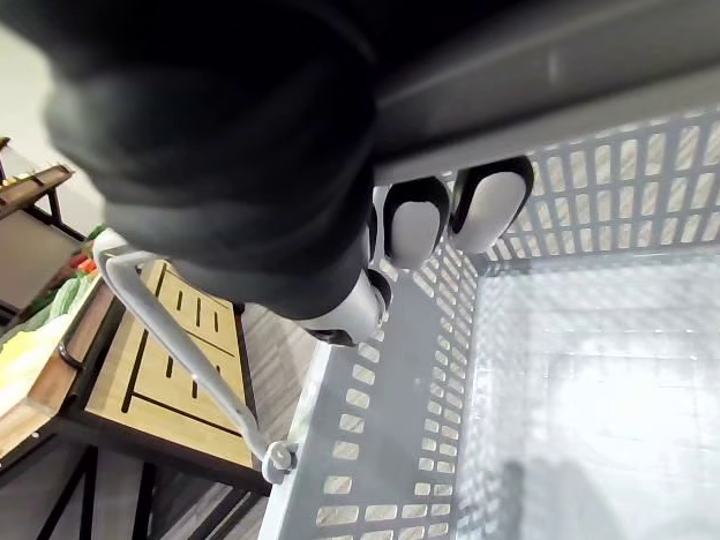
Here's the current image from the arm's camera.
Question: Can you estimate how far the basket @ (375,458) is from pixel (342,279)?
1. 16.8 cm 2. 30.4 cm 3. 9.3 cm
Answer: 1

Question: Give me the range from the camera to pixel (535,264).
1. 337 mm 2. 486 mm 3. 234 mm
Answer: 1

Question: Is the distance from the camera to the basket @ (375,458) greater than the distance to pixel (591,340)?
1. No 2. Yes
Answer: 1

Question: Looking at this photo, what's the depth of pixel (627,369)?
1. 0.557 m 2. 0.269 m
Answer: 2

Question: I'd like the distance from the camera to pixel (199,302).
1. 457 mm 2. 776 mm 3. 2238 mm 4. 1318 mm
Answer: 4

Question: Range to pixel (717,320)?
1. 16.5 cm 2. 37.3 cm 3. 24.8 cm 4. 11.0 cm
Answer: 3

